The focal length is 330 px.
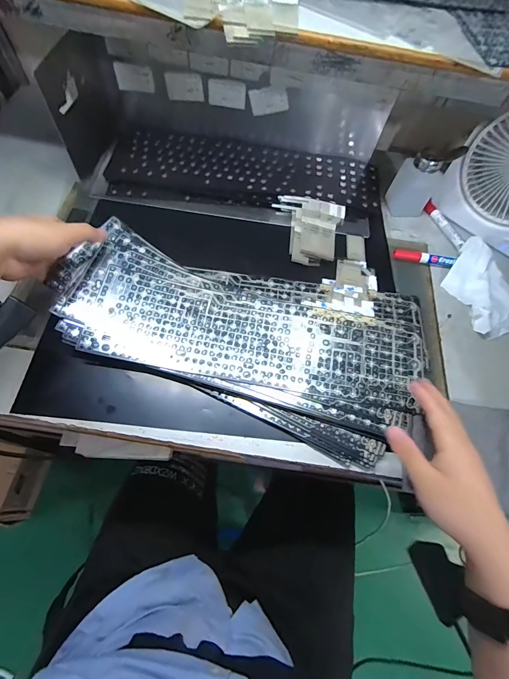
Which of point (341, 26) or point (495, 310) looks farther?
point (495, 310)

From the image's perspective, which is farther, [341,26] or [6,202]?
[6,202]

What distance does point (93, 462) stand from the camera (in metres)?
1.277

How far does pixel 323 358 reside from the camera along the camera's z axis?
1.402 ft

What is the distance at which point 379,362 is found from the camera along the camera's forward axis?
0.429 meters

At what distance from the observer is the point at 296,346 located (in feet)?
1.413

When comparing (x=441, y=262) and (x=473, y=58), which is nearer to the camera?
(x=473, y=58)

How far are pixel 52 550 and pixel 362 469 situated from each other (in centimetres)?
132.9

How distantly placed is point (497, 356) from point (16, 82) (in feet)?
3.337

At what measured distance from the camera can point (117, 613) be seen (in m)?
0.432

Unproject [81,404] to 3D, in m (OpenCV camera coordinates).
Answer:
(-0.204, 0.077, 0.393)

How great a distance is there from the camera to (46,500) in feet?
3.927

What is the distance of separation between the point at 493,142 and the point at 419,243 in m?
0.168

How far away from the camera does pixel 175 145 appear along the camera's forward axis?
59.5cm

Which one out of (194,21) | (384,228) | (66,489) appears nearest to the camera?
(194,21)

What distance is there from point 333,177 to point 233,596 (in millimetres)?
669

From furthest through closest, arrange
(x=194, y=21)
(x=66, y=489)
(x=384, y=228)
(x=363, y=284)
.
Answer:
1. (x=66, y=489)
2. (x=384, y=228)
3. (x=363, y=284)
4. (x=194, y=21)

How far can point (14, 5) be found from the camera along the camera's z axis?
1.173ft

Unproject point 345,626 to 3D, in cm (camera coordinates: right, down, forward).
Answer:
(14.2, 45.0, 52.2)

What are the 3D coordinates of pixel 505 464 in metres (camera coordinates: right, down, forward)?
(0.303, 0.150, 0.402)

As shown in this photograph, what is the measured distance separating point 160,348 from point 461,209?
0.555 metres

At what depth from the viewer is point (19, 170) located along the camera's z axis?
56.0 cm

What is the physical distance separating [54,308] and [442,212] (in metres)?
0.639
